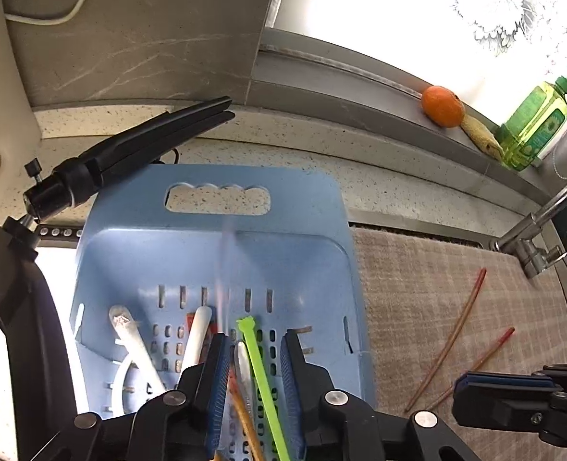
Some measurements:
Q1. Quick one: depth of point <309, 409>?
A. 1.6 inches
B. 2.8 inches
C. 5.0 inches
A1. B

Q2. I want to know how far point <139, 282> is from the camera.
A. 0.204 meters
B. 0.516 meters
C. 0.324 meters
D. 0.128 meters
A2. A

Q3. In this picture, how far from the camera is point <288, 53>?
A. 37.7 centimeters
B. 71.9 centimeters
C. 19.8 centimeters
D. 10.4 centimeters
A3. A

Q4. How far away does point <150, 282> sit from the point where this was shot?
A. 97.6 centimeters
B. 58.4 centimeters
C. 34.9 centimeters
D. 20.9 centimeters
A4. D

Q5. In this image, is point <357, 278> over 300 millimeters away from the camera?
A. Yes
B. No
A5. B

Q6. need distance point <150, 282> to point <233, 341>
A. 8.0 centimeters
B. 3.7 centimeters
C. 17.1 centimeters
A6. A

